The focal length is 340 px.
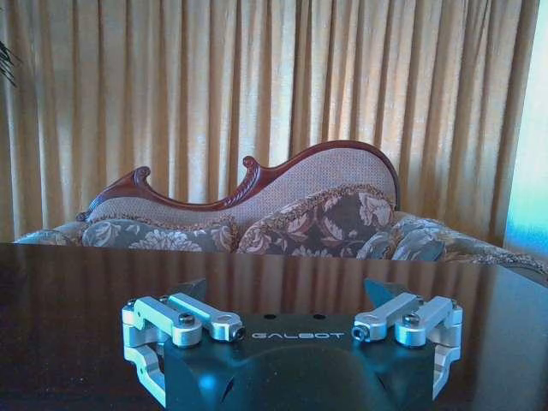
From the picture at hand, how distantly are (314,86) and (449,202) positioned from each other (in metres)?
1.259

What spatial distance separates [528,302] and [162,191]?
2162mm

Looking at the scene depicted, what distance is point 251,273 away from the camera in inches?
20.13

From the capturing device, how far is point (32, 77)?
2.182 metres

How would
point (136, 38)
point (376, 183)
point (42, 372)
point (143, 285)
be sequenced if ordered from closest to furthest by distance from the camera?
point (42, 372) → point (143, 285) → point (376, 183) → point (136, 38)

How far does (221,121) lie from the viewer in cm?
224.2

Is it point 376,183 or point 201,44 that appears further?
point 201,44

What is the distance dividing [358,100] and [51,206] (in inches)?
88.05

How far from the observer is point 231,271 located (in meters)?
0.516

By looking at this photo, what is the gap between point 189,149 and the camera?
2280 millimetres

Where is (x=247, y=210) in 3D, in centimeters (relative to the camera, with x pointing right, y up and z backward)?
(-11.7, -1.5, -175.7)

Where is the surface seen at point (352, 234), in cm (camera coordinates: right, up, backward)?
(36.8, -12.0, -150.2)

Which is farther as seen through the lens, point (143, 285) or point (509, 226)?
point (509, 226)

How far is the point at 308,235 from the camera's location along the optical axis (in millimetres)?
1514

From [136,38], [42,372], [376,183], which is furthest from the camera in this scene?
[136,38]

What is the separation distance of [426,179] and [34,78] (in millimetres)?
2744

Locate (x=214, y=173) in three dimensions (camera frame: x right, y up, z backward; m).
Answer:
(-0.383, 0.233, -2.305)

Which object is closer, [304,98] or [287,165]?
[287,165]

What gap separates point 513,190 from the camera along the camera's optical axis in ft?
6.328

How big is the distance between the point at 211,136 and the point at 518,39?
213.3cm

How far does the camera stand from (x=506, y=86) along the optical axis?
7.346 ft

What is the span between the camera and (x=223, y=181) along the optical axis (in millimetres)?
2307

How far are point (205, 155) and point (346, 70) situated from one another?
3.637 feet
